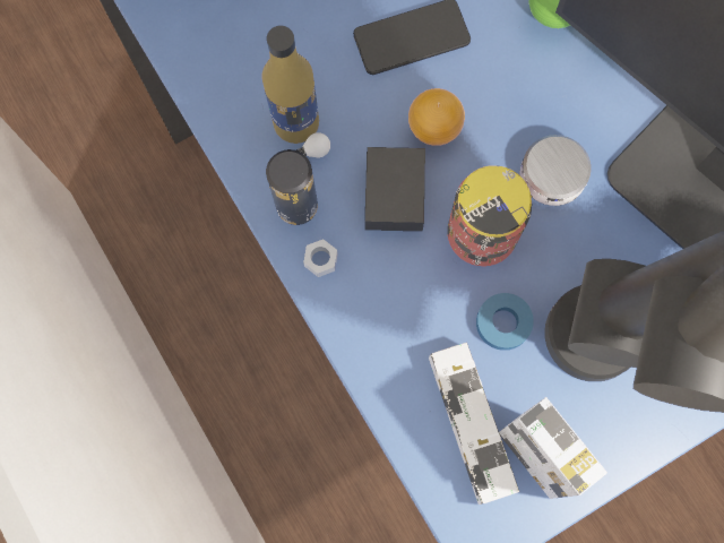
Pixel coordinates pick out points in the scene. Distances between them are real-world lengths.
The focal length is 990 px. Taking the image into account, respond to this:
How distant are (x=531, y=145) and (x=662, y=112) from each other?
183 millimetres

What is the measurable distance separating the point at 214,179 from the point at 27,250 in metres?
0.914

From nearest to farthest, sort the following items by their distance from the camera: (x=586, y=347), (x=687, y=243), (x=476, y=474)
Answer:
(x=586, y=347)
(x=476, y=474)
(x=687, y=243)

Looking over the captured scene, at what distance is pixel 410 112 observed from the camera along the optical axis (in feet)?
4.080

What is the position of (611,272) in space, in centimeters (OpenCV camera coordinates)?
(26.8, 0.1, 106.2)

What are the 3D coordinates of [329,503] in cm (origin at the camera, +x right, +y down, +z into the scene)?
(-6.5, 46.8, 199.2)

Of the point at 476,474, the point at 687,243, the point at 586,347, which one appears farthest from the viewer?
the point at 687,243

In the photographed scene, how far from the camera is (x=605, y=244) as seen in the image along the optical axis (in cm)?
124.4

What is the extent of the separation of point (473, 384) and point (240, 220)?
107.6 centimetres

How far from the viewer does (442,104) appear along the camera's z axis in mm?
1222

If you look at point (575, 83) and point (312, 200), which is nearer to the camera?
point (312, 200)

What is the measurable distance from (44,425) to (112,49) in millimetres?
1537

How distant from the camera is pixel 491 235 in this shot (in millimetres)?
1115

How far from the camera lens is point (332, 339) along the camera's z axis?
3.997 feet

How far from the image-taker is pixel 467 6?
132.7 cm

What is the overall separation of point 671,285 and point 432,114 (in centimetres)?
45.6

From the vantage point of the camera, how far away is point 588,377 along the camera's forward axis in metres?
1.172

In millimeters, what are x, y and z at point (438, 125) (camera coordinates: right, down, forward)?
(94, -181, 1221)

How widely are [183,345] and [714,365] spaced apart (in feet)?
4.664

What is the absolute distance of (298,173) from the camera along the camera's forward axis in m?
1.130

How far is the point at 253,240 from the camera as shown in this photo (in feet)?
6.980

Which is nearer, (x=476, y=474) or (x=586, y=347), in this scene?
(x=586, y=347)
